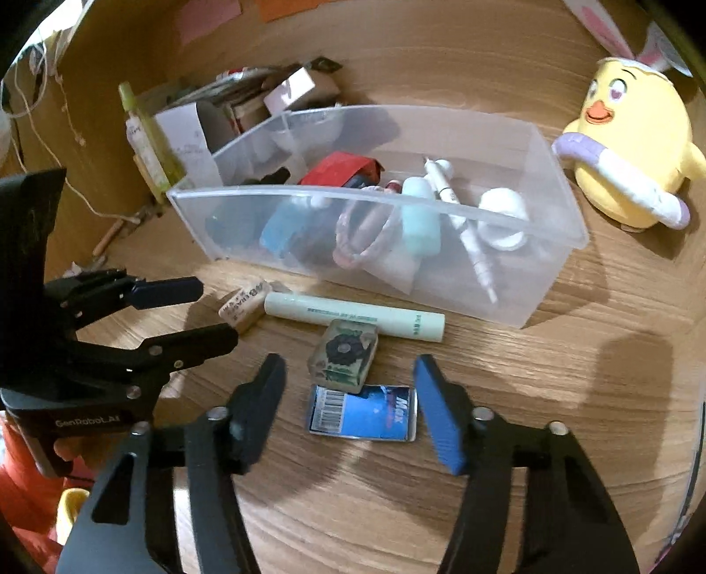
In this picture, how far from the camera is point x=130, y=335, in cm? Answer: That's 19.1 centimeters.
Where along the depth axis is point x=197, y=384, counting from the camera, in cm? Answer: Roughly 15.0 centimeters from the viewpoint.
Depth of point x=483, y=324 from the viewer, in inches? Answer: 5.6 inches or so.
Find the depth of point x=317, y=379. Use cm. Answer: Around 12.9 centimeters.
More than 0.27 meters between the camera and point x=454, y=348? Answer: no
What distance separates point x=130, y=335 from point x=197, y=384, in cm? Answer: I get 11.3 centimeters.
